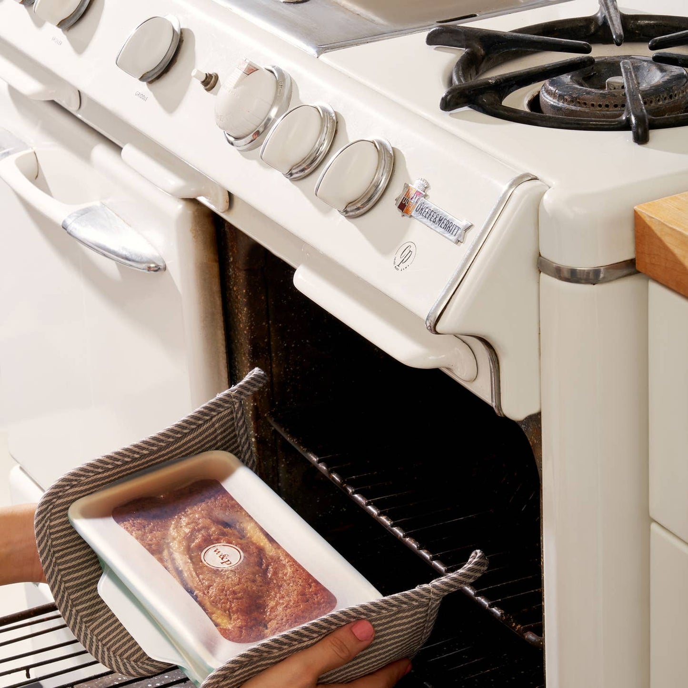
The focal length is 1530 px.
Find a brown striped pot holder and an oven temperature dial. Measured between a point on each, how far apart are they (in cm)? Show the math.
Brown striped pot holder: at (193, 440), depth ≈ 142.3 cm
Oven temperature dial: at (252, 103), depth ≈ 129.7 cm
Difference in the image plane ≈ 30.0 cm
Depth difference = 142.3 - 129.7 = 12.6 cm
Distance = √(difference in the image plane² + depth difference²) = √(30.0² + 12.6²) = 32.5 cm
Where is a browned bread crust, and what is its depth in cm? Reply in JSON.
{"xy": [236, 587], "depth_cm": 129.6}
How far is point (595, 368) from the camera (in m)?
1.12
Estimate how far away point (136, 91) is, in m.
1.49
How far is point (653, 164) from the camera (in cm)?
112.0
